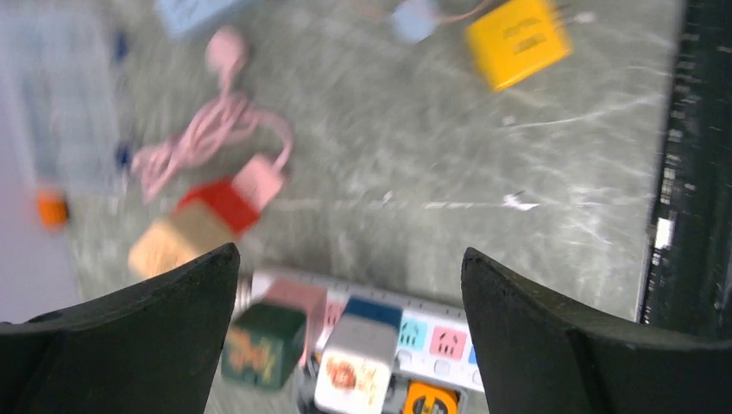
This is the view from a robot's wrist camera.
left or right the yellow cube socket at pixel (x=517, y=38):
right
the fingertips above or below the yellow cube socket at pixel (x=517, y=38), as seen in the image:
below
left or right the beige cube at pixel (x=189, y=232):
left
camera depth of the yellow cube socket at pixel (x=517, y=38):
29.1 cm
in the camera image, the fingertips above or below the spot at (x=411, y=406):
above
